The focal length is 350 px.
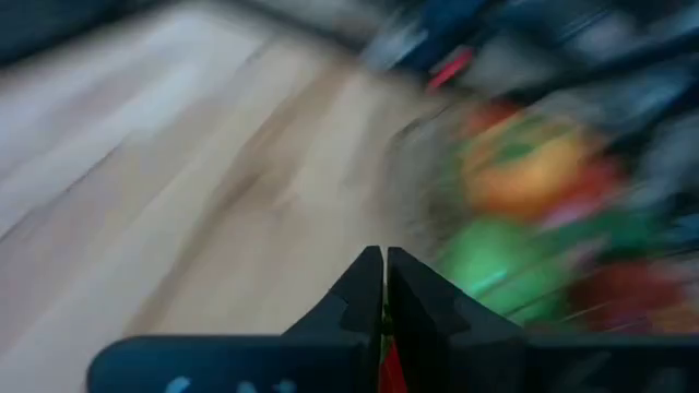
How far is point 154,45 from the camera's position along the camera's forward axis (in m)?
0.368

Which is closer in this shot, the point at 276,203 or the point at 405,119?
the point at 276,203

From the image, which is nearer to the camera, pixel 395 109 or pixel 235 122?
pixel 235 122

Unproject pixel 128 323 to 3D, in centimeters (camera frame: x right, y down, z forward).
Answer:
(-12.7, 7.0, 19.8)

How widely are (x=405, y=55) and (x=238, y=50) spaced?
0.236 meters

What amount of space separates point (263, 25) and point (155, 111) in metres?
0.225

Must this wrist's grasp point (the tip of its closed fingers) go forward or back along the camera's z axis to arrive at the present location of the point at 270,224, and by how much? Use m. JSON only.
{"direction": "forward", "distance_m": 0.159}

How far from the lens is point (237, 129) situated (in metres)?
0.324

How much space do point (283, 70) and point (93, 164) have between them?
226mm

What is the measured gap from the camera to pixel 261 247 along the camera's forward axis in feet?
0.833

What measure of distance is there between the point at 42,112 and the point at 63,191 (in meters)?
0.085

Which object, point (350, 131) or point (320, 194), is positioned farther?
point (350, 131)

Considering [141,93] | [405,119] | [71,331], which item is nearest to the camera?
[71,331]

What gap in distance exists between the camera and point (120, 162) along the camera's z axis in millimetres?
264

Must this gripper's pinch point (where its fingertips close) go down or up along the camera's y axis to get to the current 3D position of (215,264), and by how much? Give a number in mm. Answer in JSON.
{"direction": "down", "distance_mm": 24}

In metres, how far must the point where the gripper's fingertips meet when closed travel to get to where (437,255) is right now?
0.193

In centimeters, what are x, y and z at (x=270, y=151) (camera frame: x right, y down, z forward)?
(-7.4, -4.4, 31.9)

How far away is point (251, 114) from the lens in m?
0.343

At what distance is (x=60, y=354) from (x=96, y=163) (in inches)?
5.39

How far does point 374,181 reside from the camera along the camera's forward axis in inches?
13.09

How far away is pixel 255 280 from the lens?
0.236 metres

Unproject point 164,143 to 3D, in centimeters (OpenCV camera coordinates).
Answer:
(-15.4, -4.6, 28.8)

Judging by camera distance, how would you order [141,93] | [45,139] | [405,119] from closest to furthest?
[45,139], [141,93], [405,119]

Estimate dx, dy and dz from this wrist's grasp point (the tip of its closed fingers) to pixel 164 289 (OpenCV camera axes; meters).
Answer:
(-0.126, 0.036, 0.106)

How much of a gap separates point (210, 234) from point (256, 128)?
124mm

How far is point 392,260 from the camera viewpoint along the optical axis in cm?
9.5

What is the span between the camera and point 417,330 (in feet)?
0.234
